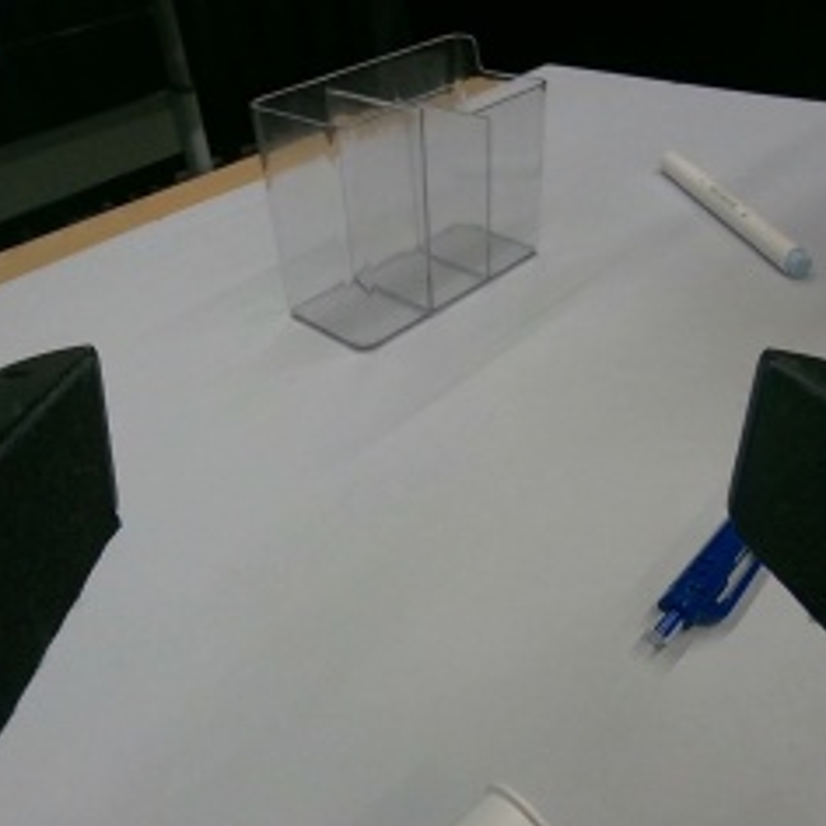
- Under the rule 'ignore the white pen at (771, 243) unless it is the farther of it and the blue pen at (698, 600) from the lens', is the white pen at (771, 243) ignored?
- No
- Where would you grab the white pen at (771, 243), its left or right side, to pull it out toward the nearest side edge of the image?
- Right
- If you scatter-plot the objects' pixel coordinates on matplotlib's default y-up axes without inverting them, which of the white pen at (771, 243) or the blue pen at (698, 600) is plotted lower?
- The white pen
